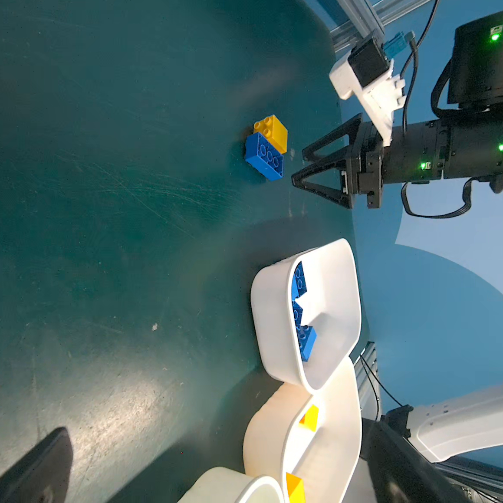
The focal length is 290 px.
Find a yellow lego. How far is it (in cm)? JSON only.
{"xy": [269, 127], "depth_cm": 37.7}
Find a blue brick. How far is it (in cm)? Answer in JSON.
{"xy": [264, 156], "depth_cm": 37.4}
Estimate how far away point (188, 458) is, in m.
0.285
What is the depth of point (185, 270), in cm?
29.4
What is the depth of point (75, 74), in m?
0.220
